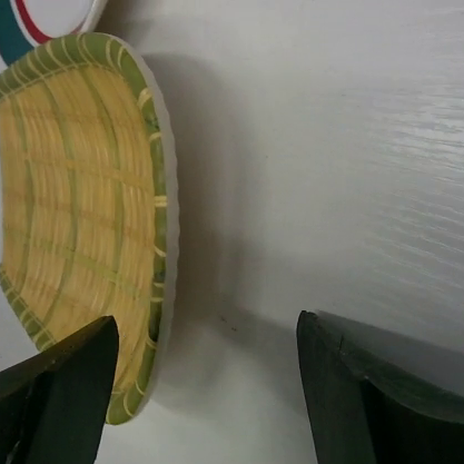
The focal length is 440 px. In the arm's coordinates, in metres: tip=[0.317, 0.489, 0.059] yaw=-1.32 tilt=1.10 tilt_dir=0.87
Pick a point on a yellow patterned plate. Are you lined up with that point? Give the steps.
Yellow patterned plate: at (86, 144)
Going straight down, the gripper lands at: (256, 317)
Gap right in the image ~ -0.105 m
Gap up in the image ~ 0.079 m
Image right, in the arm's axes = (cos(yaw), sin(yaw)) = (cos(-1.32), sin(-1.32)) = (0.248, -0.969)
Image up, in the arm's axes = (-sin(yaw), cos(yaw)) = (0.969, 0.248)
Move = gap right * image right + gap up * image up = -0.105 * (0.248, -0.969) + 0.079 * (0.969, 0.248) = (0.051, 0.121) m
Target = tip + move = (0.317, 0.489) + (0.051, 0.121) = (0.368, 0.610) m
Distance to move = sqrt(0.051**2 + 0.121**2) = 0.131 m
Lined up (within 0.02 m)? 0.131 >= 0.02, so no
